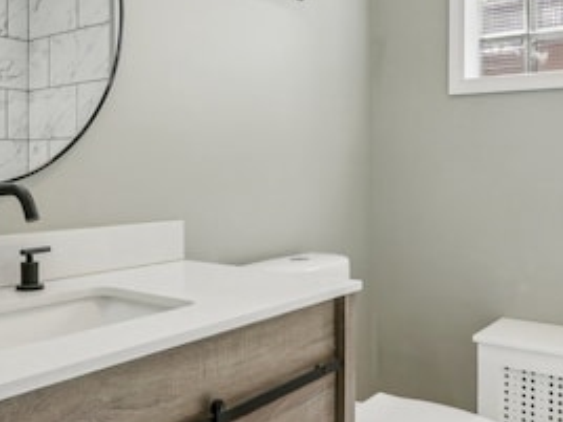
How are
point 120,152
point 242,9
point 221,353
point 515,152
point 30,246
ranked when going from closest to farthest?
point 221,353 < point 30,246 < point 120,152 < point 242,9 < point 515,152

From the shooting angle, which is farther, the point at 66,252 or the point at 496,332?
the point at 496,332

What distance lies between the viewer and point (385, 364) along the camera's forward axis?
9.13 feet

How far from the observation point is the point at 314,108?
2389mm

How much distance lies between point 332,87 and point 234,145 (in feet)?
2.19

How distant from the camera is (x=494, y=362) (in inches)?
89.7

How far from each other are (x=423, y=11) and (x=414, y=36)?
0.10 metres

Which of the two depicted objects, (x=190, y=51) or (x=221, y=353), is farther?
(x=190, y=51)

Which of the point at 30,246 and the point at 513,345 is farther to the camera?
the point at 513,345

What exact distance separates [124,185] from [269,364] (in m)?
0.66

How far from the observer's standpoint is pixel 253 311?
1.11 m

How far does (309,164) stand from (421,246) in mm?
632

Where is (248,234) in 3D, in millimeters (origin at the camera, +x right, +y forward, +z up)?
(-109, 2063, -71)

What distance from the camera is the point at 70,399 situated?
31.8 inches

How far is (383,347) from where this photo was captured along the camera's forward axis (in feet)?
9.13

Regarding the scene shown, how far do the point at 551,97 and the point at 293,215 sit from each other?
103cm

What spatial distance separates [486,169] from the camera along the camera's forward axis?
8.38 ft

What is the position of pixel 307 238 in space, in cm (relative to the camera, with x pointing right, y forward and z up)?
(9, 236, -10)

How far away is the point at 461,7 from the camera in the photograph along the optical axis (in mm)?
2553

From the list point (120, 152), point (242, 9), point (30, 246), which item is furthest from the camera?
point (242, 9)

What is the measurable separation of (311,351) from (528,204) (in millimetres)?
1474

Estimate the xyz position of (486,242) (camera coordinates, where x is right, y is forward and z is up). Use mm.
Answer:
(763, 2566, -116)

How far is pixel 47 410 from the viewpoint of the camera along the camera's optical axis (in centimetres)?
78
